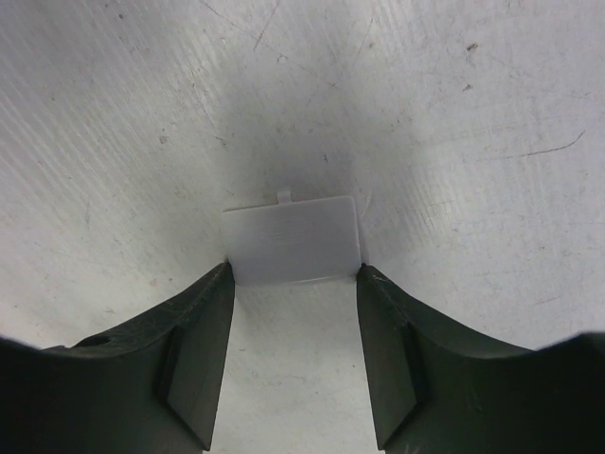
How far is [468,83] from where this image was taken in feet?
0.38

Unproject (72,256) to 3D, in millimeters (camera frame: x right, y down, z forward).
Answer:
(-91, 12, 148)

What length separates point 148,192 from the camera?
13.4cm

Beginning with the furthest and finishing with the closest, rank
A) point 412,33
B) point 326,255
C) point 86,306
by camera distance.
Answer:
1. point 86,306
2. point 326,255
3. point 412,33

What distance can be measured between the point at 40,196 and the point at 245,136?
8.0 centimetres

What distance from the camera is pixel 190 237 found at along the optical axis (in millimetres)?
143

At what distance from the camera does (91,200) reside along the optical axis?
0.445 feet

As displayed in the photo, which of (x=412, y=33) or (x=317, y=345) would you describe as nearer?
(x=412, y=33)

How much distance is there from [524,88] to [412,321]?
0.08m

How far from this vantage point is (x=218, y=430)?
0.665 feet

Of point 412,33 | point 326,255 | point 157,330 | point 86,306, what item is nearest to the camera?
point 157,330

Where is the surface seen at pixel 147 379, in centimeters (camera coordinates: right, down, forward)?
(-2.7, 2.7, 6.6)

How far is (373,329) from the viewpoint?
4.50 inches

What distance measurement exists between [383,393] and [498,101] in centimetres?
9.5

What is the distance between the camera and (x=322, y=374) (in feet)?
0.59

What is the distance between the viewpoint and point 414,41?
0.11 meters

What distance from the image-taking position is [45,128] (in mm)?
123

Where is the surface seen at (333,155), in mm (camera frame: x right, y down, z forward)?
(10, -24, 127)

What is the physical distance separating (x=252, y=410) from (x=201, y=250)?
0.326 feet

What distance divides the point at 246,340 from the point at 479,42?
0.472 ft

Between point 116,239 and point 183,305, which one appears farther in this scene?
point 116,239

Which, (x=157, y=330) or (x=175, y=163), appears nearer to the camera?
(x=157, y=330)

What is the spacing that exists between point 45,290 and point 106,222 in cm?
4.8
